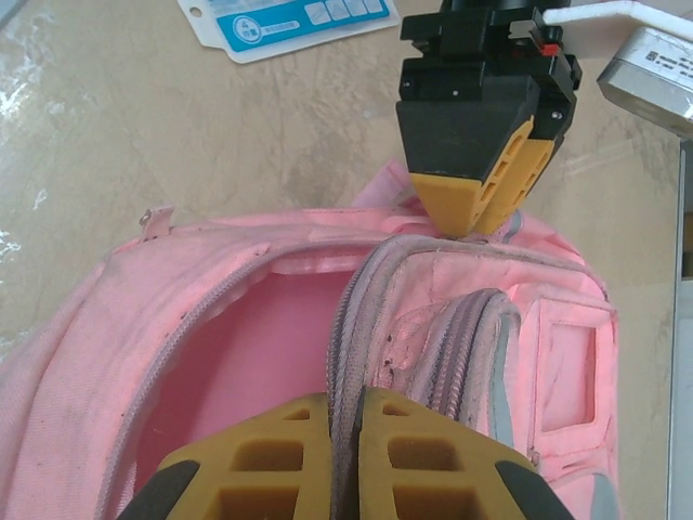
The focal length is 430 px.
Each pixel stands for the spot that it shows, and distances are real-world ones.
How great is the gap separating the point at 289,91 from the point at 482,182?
0.606 feet

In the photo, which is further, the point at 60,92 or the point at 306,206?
the point at 306,206

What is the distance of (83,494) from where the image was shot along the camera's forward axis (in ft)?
0.41

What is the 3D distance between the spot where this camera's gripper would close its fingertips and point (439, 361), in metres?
0.05

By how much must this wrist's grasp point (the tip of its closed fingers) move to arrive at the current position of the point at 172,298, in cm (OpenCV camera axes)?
(-5.4, -2.1, 3.9)

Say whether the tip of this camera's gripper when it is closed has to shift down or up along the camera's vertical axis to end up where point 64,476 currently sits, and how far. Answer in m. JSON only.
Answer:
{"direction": "down", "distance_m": 0.032}

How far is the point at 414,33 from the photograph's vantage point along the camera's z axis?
7.56 inches

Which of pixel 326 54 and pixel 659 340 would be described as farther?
pixel 659 340

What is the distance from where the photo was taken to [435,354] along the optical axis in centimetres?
13.4

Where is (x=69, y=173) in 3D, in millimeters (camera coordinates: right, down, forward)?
(-150, -46, 231)

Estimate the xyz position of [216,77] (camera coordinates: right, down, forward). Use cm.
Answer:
(-8.6, -12.0, 28.4)

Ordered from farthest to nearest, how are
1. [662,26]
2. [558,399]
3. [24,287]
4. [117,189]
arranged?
1. [558,399]
2. [117,189]
3. [24,287]
4. [662,26]

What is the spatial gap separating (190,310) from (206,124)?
0.18 m

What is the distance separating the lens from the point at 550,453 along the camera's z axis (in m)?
0.29

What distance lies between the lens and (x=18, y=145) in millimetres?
221

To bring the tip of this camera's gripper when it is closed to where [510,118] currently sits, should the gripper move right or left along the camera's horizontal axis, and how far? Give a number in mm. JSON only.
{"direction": "right", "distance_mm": 69}

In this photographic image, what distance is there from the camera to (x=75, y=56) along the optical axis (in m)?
0.24

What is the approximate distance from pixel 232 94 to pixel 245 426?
26.1 cm

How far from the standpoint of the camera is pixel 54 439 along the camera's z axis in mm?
132

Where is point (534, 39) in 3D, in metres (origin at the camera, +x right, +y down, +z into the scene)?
(0.081, -0.092, 0.180)

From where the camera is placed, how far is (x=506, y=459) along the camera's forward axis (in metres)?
0.06

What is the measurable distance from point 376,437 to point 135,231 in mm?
217

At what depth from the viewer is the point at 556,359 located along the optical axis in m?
0.31

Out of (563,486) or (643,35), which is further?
(563,486)

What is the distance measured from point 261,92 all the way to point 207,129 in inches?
2.02

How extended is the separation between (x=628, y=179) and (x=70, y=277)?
24.44 inches

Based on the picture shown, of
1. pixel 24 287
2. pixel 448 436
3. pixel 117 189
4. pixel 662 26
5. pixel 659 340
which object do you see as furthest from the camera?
pixel 659 340
